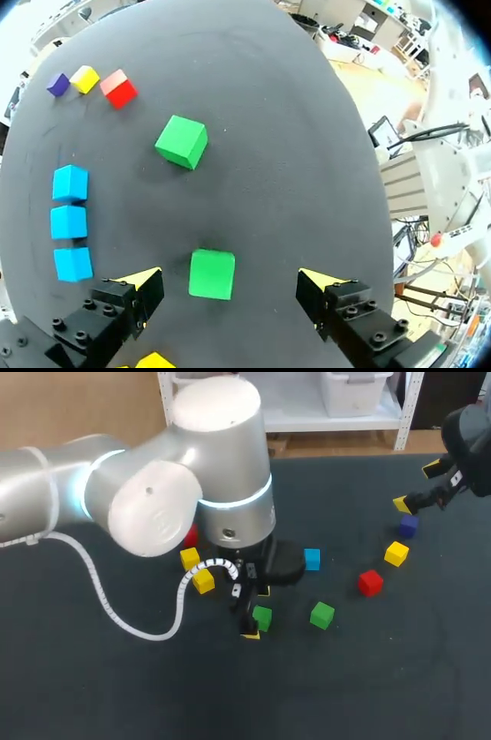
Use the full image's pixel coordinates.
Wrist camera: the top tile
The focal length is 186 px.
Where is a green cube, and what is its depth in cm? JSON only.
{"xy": [211, 274], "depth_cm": 11.7}
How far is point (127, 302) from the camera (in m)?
0.060
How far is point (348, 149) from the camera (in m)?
0.165
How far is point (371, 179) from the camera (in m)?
0.161
